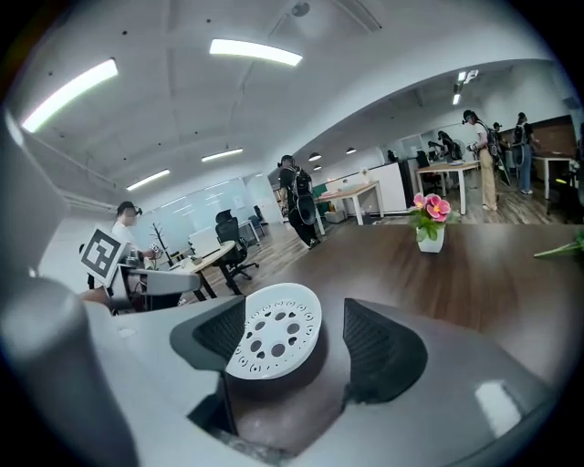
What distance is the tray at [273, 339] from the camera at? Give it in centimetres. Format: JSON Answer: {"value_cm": 22.2}
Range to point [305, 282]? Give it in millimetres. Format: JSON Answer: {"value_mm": 375}
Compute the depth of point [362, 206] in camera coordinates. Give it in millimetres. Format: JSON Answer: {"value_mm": 2611}
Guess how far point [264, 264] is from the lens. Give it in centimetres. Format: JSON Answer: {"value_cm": 247.1}
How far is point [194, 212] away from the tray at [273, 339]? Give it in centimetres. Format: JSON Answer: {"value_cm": 527.9}
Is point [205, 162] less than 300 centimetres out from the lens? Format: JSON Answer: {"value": false}
